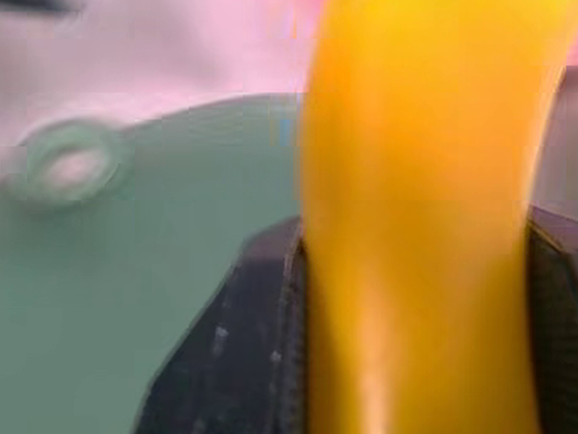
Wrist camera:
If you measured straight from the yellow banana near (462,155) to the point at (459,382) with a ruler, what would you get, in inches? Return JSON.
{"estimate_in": 1.0}
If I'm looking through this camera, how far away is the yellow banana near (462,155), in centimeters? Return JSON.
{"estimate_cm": 7.6}
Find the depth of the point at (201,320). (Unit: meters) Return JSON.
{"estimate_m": 0.069}
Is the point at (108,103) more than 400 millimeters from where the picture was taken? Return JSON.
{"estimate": false}
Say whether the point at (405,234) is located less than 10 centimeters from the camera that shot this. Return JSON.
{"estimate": true}
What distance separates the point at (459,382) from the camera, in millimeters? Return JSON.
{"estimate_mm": 74}
